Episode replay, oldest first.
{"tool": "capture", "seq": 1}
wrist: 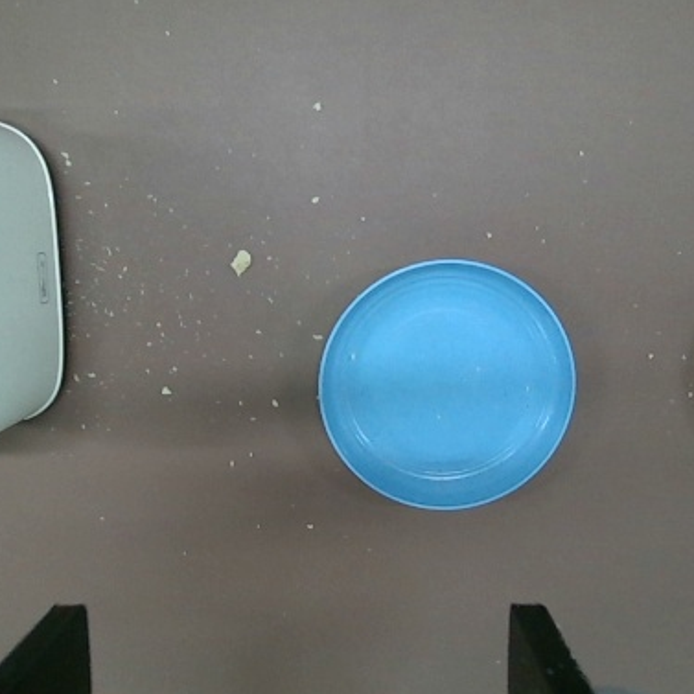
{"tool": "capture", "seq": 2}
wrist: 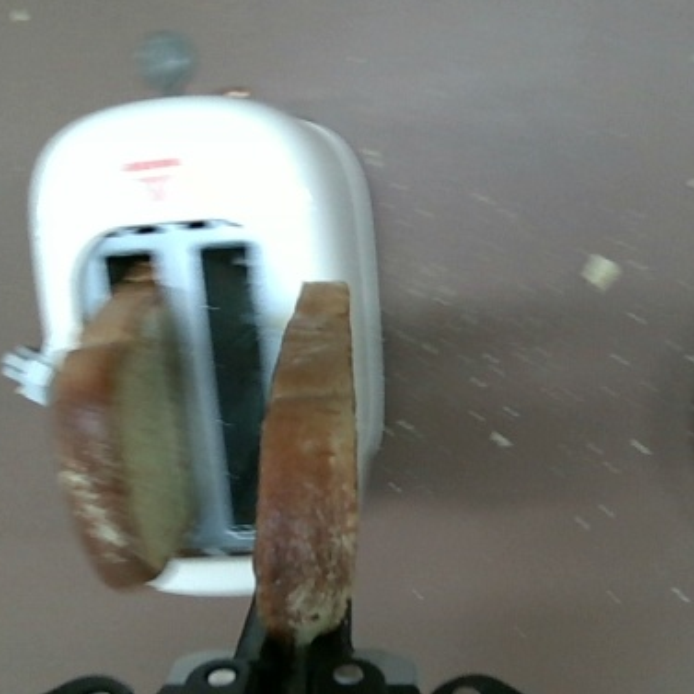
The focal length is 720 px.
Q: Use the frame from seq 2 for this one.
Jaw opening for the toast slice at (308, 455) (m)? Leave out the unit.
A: 0.019
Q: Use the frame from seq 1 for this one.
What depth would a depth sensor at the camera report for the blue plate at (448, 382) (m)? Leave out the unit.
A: 0.571
